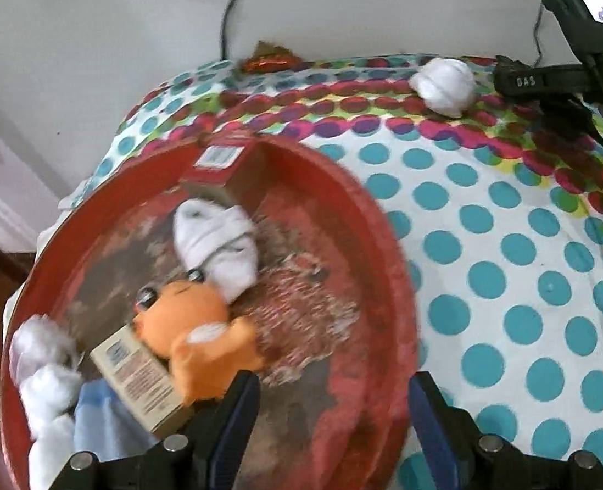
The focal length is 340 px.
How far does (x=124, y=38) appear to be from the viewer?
1.214 ft

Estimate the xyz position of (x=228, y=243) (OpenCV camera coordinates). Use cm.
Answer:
(-4.2, -0.2, 19.3)

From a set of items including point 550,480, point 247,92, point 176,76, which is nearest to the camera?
point 550,480

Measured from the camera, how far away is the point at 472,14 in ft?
0.875

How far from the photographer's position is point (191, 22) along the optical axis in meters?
0.349

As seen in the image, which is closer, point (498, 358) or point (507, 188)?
point (498, 358)

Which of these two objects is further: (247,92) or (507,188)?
(247,92)

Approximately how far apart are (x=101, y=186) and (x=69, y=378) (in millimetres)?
171

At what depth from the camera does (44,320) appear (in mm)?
198

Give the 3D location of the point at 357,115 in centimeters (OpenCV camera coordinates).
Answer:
(4.7, -11.6, 28.2)

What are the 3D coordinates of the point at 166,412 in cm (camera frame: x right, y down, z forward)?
(-6.9, 8.0, 14.3)

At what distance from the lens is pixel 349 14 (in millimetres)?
313

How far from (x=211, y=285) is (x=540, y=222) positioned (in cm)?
21.2

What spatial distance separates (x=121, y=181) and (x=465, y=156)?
28.7 centimetres

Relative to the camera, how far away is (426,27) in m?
0.300

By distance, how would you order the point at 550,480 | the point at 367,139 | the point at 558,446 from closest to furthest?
the point at 550,480, the point at 558,446, the point at 367,139

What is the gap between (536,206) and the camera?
19.0cm

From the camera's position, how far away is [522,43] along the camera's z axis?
0.884 feet

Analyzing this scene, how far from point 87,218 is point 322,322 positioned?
240 millimetres

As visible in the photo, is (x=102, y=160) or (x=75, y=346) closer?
(x=75, y=346)

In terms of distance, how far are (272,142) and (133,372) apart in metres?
0.167

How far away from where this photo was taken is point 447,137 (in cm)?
24.3

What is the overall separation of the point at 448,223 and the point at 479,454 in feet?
0.526
